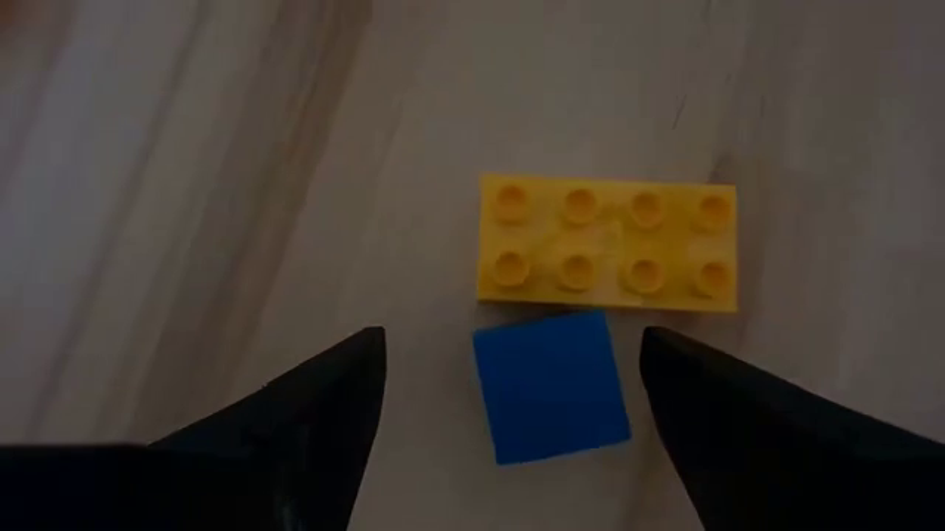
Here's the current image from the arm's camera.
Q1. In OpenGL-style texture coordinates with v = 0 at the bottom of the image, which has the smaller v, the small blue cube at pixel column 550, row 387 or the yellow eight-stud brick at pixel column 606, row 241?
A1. the small blue cube

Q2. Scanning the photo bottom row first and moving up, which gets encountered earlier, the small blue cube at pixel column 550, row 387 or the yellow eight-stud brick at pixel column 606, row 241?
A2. the small blue cube

